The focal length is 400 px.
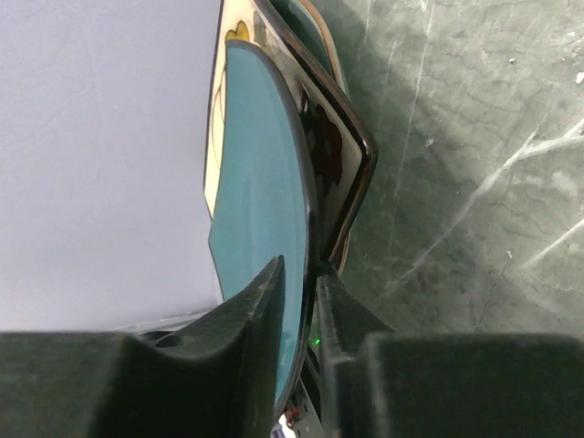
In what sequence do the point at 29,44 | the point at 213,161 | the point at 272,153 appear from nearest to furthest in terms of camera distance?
the point at 272,153 → the point at 213,161 → the point at 29,44

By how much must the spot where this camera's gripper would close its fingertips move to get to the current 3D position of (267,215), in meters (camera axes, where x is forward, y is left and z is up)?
(0.049, 0.015, 0.020)

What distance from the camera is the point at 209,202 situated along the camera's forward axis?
38.3 cm

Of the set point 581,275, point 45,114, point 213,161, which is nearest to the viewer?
point 581,275

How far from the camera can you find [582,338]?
0.359 ft

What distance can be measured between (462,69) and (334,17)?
0.348 feet

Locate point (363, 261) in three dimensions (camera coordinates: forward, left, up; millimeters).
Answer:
(223, -41, -24)

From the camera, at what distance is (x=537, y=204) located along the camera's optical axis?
0.388ft

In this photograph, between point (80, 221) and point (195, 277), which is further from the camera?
point (195, 277)

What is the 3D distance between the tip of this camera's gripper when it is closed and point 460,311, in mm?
67

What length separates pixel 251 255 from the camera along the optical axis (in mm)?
235

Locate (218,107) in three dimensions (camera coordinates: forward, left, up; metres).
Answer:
(0.323, 0.059, 0.090)

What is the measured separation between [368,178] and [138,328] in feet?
2.116

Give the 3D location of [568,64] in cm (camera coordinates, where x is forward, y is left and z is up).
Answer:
(10.4, -7.7, 4.3)

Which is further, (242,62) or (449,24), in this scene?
(242,62)

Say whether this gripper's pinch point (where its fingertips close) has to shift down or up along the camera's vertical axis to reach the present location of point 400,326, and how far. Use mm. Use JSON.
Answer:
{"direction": "down", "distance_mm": 36}

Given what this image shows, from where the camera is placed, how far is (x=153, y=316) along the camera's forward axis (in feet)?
2.227

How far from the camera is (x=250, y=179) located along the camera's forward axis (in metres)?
0.224

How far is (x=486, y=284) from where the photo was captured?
140mm

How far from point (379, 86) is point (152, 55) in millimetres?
343

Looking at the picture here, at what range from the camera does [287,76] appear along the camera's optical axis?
19.6 centimetres

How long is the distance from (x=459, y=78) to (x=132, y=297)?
2.009ft

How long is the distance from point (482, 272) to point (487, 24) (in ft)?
0.283

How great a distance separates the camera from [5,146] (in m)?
0.450

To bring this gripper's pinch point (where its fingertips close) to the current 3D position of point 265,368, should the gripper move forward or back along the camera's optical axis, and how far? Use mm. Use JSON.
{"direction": "back", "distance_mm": 56}

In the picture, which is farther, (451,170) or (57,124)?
(57,124)

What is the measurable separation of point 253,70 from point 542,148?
13.7cm
